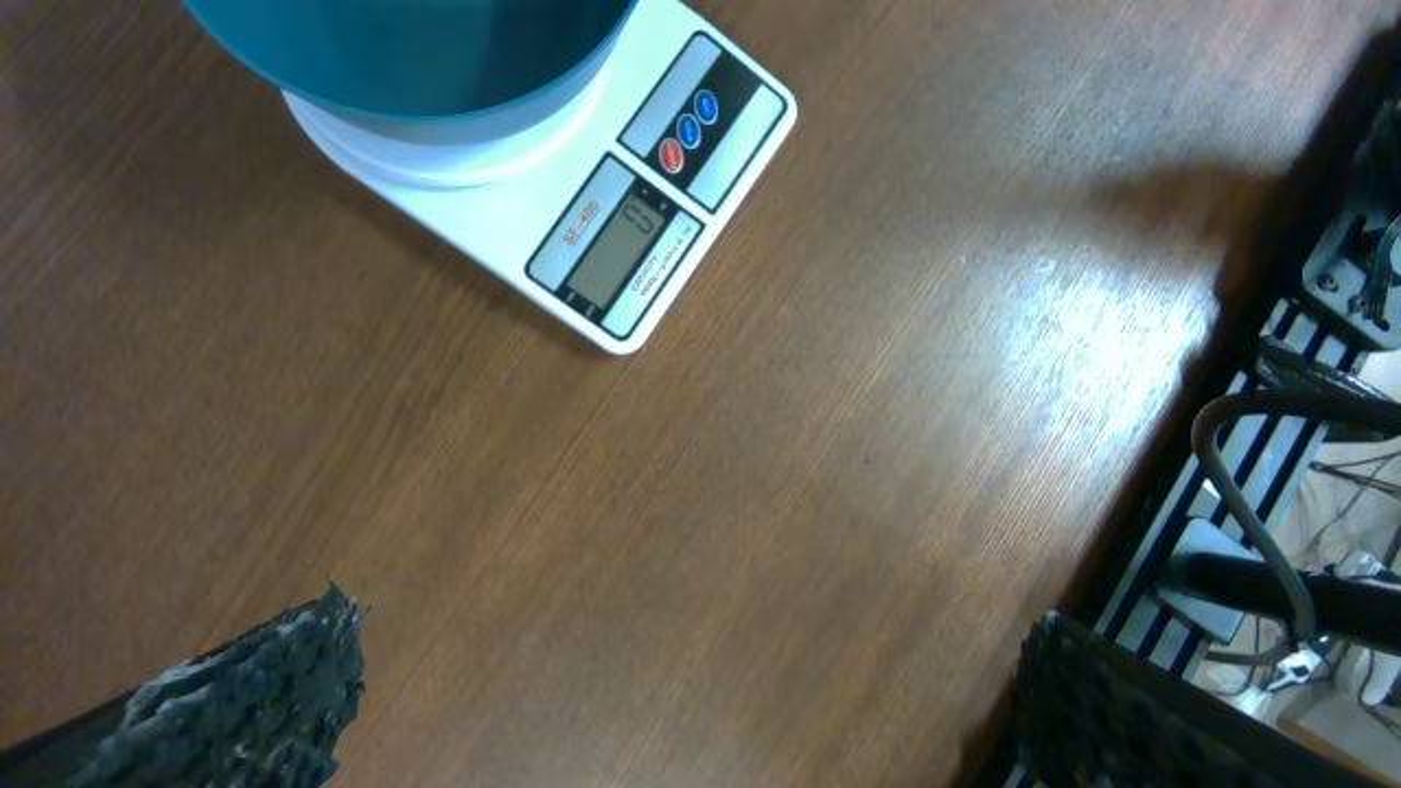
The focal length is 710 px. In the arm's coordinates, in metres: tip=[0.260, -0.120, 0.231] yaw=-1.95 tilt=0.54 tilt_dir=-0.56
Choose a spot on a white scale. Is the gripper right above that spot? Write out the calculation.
White scale: pixel (585, 204)
Spot straight below the gripper: (644, 502)
Gap right in the picture ≈ -0.029 m
Gap up in the picture ≈ 0.134 m
Picture right, in the arm's axes = (cos(yaw), sin(yaw)) = (cos(-1.95), sin(-1.95)) = (-0.370, -0.929)
Picture up, in the arm's axes = (-sin(yaw), cos(yaw)) = (0.929, -0.370)
Move = gap right × picture right + gap up × picture up = -0.029 × (-0.370, -0.929) + 0.134 × (0.929, -0.370) = (0.135, -0.023) m
New position = tip + move = (0.260, -0.120) + (0.135, -0.023) = (0.395, -0.143) m
Distance to move = √(0.135² + (-0.023)²) = 0.137 m
Lined up (within 0.02 m)? 0.137 ≥ 0.02, so no
